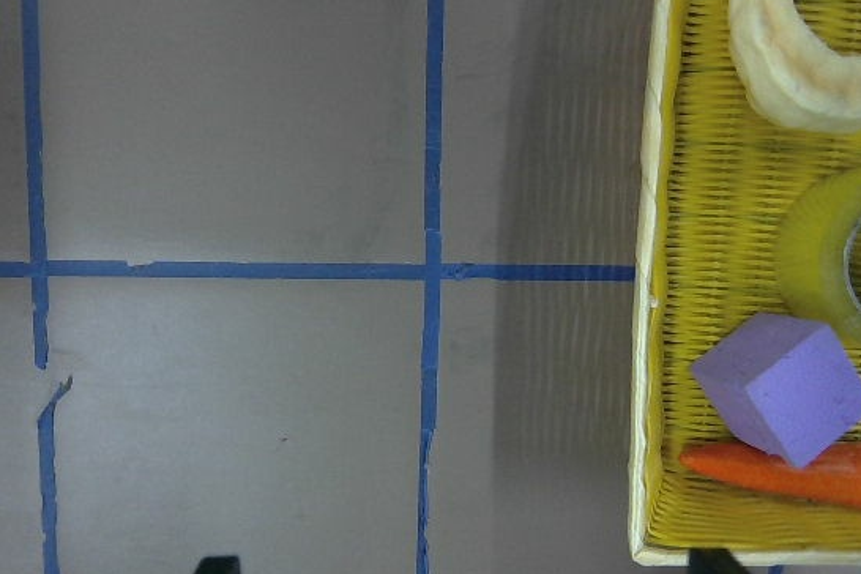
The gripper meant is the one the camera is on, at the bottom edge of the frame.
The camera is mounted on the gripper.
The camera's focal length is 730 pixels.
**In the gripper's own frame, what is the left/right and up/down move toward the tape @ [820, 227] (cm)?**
22.2 cm to the right / 7.5 cm up.

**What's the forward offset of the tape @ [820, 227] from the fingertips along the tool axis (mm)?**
Around 267 mm.

